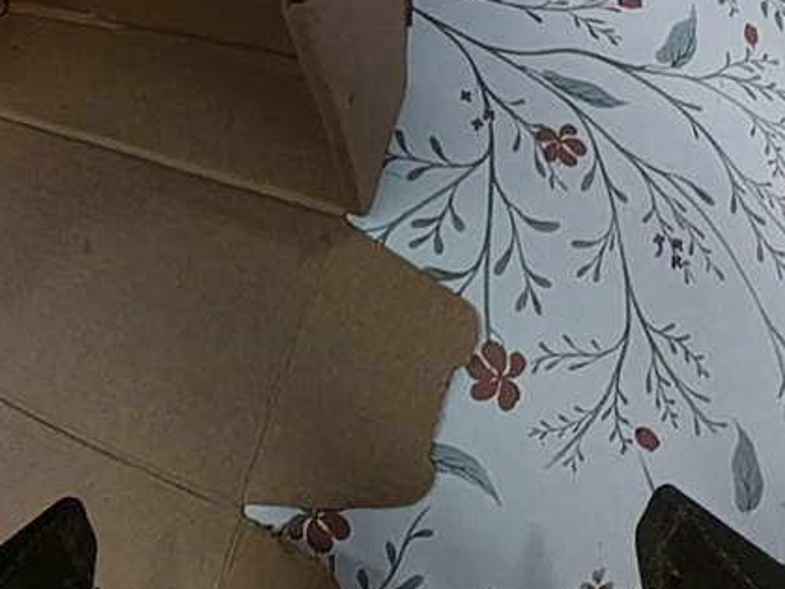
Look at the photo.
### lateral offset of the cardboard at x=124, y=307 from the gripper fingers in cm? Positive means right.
-7.2

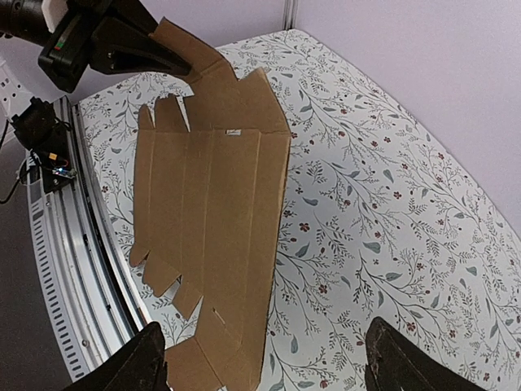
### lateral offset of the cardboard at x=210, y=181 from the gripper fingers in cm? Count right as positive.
-4.7

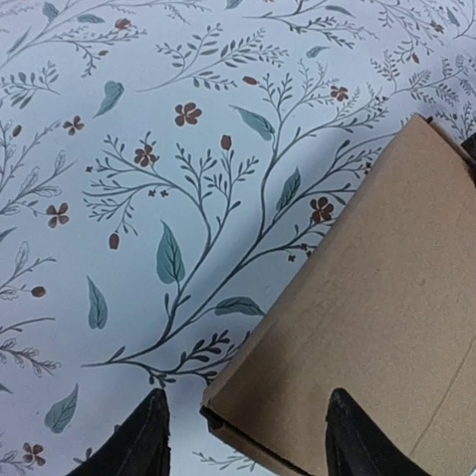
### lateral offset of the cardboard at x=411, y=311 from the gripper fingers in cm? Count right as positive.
6.9

